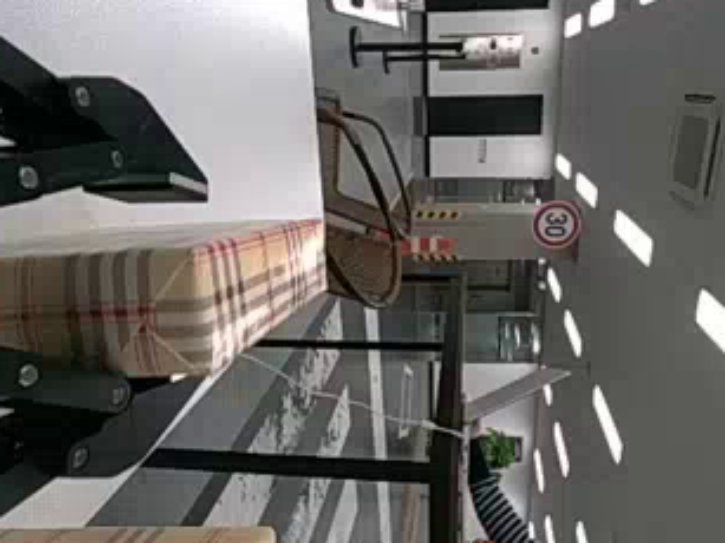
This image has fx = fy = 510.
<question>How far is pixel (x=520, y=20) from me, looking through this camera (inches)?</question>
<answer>Along the camera's viewing axis, pixel (x=520, y=20) is 372.6 in out.</answer>
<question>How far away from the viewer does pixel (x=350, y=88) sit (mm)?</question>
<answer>Relative to the camera, pixel (x=350, y=88) sits at a depth of 4604 mm.</answer>
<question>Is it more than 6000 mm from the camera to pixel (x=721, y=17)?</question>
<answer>no</answer>
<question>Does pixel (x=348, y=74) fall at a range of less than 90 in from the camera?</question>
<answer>no</answer>
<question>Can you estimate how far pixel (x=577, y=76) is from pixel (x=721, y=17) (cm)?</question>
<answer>Taking depth into account, pixel (x=721, y=17) and pixel (x=577, y=76) are 502.5 cm apart.</answer>
